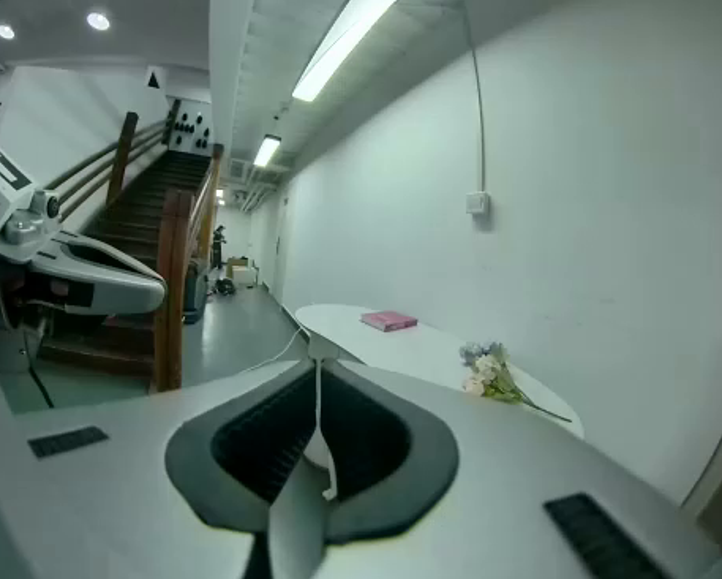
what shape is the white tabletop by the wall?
oval, with rounded ends

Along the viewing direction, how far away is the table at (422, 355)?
30.6 inches.

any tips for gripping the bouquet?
Close gently around the stems and keep the jaws off the petals so nothing gets crushed.

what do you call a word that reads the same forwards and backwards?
It's called a palindrome, like "level".

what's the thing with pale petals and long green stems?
a bunch of flowers

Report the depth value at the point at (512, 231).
30.7 inches.

